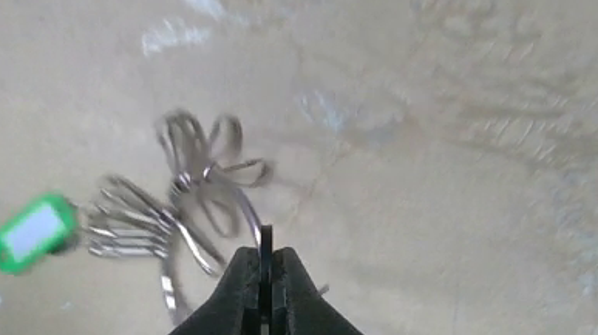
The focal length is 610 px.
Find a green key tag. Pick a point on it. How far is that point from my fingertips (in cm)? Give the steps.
Where the fingertips would meet: pixel (266, 261), depth ≈ 15.0 cm
Green key tag: pixel (47, 223), depth ≈ 28.1 cm
Forward = object depth - fingertip depth = 28.1 - 15.0 = 13.1 cm
Right of the fingertips ≈ -10.3 cm
Down from the fingertips ≈ -0.3 cm
Straight-line distance = √(forward² + right² + down²) = √(13.1² + (-10.3)² + (-0.3)²) = 16.7 cm
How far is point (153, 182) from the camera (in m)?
0.278
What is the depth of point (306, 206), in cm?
26.7
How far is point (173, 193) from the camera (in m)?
0.277
